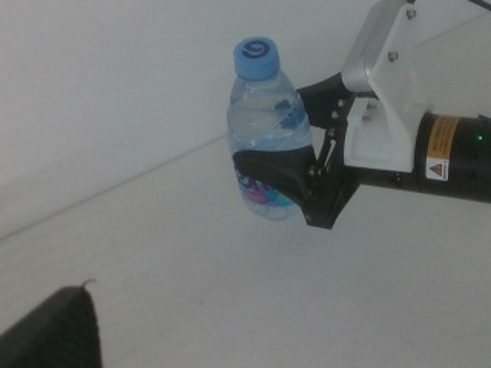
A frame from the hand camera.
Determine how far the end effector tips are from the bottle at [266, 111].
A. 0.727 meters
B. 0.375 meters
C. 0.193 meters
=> B.
